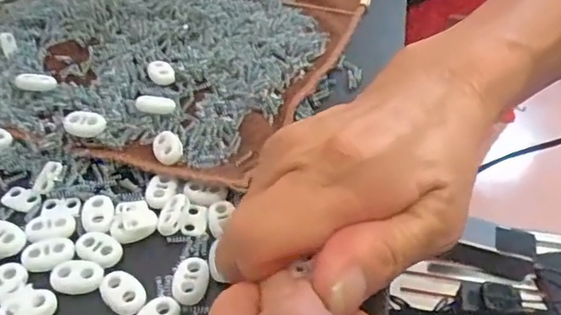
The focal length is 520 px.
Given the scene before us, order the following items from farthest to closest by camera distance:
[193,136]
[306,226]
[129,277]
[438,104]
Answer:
[193,136]
[129,277]
[438,104]
[306,226]

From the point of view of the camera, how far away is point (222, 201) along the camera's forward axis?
26.6 cm

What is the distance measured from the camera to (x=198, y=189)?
269 millimetres

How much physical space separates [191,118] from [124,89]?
5.1 centimetres

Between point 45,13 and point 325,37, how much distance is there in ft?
0.703

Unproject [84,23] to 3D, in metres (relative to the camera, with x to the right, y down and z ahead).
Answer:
(-0.146, -0.100, 0.388)

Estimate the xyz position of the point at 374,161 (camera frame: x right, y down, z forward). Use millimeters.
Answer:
(29, 1, 161)

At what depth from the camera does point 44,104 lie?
0.318 meters

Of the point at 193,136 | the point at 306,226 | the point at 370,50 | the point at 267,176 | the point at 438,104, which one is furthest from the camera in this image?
the point at 370,50

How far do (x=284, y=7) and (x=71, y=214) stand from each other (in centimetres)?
23.4

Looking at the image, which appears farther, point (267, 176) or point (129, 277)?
point (129, 277)

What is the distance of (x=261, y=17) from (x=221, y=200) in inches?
6.99

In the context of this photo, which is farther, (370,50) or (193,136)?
(370,50)

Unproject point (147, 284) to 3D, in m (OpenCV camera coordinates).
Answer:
(-0.059, 0.056, 0.234)

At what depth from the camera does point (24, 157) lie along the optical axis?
289 millimetres

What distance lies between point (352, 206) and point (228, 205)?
11.5cm

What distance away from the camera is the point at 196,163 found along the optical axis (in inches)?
11.15

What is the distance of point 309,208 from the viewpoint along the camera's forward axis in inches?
6.19

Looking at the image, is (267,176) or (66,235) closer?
(267,176)

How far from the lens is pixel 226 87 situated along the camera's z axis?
1.086 feet

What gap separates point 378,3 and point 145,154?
0.934 ft

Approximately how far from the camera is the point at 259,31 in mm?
374

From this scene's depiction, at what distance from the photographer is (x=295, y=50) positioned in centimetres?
36.3
